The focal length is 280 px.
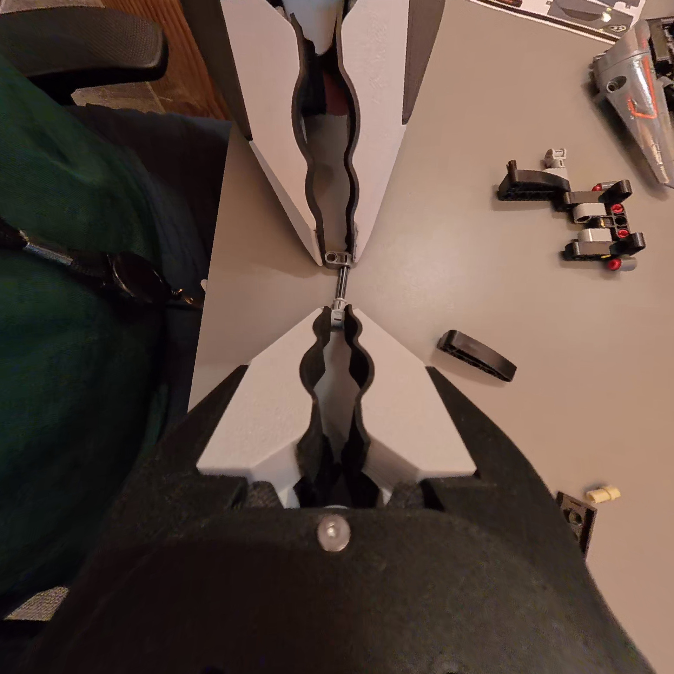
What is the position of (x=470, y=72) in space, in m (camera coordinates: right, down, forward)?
(0.092, -0.183, 0.195)

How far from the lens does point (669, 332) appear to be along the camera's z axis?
15.1cm

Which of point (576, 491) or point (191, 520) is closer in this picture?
point (191, 520)

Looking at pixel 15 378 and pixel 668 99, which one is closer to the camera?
pixel 15 378

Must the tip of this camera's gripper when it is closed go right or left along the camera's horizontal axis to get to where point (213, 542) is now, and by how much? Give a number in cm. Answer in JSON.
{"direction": "left", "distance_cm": 2.1}

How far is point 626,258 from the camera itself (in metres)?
0.15

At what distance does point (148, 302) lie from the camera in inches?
5.85

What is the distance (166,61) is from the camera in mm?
299

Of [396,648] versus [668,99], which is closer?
[396,648]

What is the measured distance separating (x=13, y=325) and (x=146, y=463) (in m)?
0.09

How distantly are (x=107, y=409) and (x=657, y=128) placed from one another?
1.139 ft

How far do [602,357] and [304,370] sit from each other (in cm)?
16.0

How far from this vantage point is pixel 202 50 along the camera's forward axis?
10.5 centimetres

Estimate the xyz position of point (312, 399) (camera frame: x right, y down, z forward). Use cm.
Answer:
(-0.7, 1.8, 8.1)

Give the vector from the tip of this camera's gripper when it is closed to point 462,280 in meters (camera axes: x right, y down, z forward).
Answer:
(0.071, -0.017, 0.008)

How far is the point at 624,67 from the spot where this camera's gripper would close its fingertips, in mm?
232

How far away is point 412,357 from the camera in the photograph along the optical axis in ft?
0.32

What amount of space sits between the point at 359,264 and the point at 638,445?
166 mm

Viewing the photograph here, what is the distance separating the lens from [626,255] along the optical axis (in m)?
0.15

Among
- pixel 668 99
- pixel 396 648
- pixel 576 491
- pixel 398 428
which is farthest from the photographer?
pixel 668 99

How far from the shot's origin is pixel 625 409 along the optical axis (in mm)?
142

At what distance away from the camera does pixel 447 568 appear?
4.5 centimetres

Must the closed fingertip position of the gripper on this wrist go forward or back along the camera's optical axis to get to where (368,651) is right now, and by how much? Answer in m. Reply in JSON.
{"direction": "back", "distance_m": 0.115}

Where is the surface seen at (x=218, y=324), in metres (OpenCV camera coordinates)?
(-0.065, -0.007, 0.156)

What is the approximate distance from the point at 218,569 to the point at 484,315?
0.514 ft

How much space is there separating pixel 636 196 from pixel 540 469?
174 millimetres

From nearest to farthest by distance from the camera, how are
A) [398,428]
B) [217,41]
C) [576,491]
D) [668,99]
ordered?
[398,428] < [217,41] < [576,491] < [668,99]
